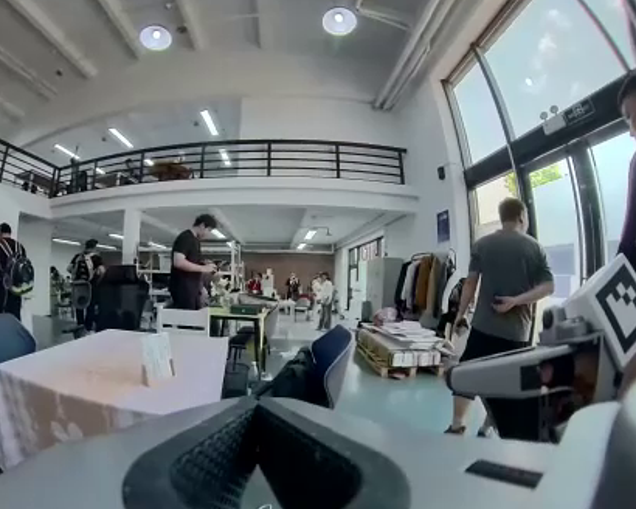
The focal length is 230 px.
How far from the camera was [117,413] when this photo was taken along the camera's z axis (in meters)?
0.329

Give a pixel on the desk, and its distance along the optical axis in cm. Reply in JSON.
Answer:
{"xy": [95, 385], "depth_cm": 38.0}

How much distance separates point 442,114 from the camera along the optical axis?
3.503 meters

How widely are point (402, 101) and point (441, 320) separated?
4.298 metres

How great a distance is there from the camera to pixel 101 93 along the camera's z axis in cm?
353.0

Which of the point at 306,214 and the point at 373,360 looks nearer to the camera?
the point at 373,360

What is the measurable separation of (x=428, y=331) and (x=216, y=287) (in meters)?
2.549

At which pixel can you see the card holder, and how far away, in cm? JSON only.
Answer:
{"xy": [157, 357], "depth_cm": 51.0}

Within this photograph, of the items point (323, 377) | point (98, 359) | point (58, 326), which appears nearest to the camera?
point (98, 359)

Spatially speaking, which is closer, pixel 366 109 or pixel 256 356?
pixel 256 356

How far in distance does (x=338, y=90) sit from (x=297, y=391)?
547.5 cm

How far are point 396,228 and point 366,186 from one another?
4.771ft

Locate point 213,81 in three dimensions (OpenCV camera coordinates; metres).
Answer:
(-1.963, -3.761, 4.108)

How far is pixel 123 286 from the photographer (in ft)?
4.873

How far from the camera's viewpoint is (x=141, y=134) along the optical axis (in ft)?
17.045

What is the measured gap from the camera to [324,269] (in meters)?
7.339

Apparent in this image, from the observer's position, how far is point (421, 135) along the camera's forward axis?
409.9 cm

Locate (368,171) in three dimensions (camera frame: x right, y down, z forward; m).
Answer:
(0.990, -1.578, 4.537)

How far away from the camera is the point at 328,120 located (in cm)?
454.1
